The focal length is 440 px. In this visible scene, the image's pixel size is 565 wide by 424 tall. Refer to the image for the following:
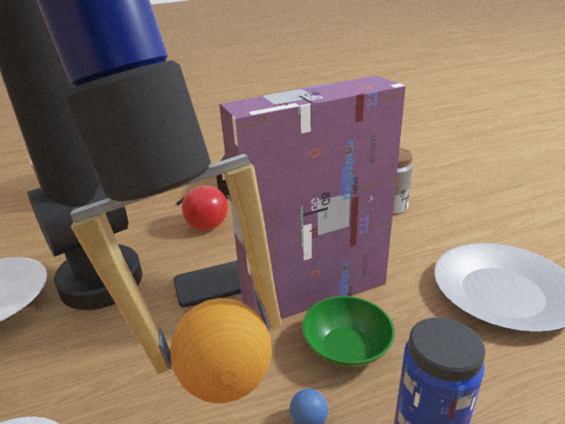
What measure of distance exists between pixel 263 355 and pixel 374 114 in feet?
1.06

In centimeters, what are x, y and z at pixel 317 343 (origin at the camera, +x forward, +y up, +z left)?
(54.9, -16.1, -4.3)

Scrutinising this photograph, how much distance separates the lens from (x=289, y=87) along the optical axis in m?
1.56

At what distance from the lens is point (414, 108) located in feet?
4.27

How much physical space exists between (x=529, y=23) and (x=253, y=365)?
264.3 cm

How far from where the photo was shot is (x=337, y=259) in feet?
1.94

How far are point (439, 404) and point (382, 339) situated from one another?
18.5 cm

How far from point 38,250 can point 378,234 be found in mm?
583

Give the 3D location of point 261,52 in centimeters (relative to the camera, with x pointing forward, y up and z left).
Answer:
(209.4, 75.1, 10.1)

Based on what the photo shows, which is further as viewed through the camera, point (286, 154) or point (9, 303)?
point (9, 303)

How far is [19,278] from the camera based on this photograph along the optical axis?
2.245 feet

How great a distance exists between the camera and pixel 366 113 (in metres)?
0.50

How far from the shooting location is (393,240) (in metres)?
0.75

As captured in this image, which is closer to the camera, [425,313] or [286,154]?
[286,154]

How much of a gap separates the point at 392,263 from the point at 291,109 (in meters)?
0.34

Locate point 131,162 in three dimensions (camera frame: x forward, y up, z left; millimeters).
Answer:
(224, 25, 77)

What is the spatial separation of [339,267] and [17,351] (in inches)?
17.24

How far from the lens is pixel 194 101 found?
4.854ft

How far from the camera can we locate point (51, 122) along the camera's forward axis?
0.50 metres

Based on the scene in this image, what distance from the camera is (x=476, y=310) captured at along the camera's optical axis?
1.919 feet
